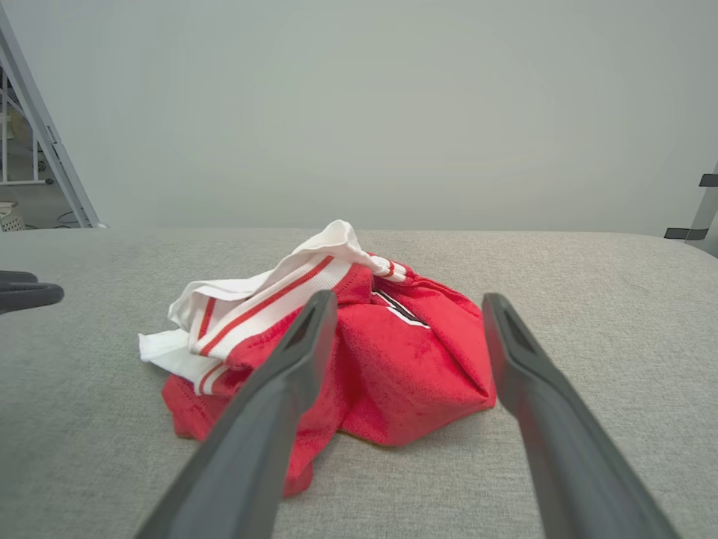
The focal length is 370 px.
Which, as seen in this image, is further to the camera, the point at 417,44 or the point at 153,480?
the point at 417,44

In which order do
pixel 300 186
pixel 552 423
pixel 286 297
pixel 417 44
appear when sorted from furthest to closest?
pixel 300 186 > pixel 417 44 > pixel 286 297 > pixel 552 423

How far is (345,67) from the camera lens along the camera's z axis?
0.552m

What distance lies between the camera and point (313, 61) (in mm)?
560

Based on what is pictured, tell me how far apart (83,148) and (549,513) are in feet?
3.109

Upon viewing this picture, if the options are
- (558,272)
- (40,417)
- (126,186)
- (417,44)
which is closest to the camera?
(40,417)

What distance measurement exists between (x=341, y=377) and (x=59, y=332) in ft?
0.853

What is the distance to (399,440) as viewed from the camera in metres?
0.196

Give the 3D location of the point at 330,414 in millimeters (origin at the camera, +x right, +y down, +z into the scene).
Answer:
(-15, 78, 198)

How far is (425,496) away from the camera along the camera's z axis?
0.597ft

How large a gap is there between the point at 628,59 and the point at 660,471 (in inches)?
20.45

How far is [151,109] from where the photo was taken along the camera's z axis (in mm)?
674

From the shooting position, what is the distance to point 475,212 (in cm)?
62.1

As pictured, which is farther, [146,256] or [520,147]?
[520,147]

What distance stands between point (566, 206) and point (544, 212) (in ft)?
0.114

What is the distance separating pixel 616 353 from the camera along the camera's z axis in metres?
0.246

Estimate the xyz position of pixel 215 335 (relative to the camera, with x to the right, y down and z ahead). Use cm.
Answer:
(-6.4, 3.0, 17.1)

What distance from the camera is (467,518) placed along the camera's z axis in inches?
6.76

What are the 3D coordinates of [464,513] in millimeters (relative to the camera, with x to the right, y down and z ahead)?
(52, 120, 173)

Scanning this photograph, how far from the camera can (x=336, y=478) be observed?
0.637ft

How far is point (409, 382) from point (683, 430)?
0.170m

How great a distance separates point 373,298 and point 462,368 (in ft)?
0.206

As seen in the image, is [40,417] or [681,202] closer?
[40,417]
